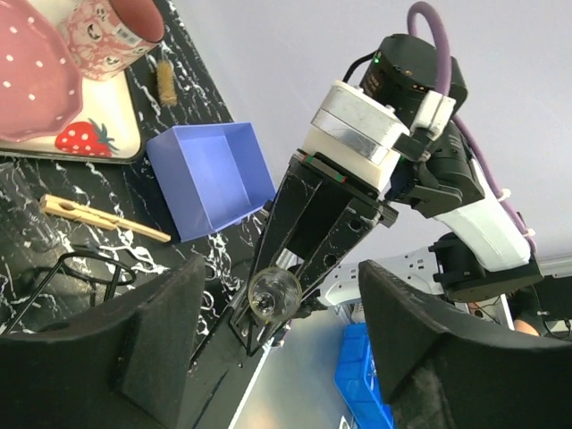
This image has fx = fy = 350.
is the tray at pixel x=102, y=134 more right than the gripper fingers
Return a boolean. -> false
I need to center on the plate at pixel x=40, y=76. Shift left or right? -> left
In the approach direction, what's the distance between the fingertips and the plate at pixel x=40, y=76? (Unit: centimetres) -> 31.7 centimetres
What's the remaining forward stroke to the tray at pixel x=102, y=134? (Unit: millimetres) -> 317 millimetres
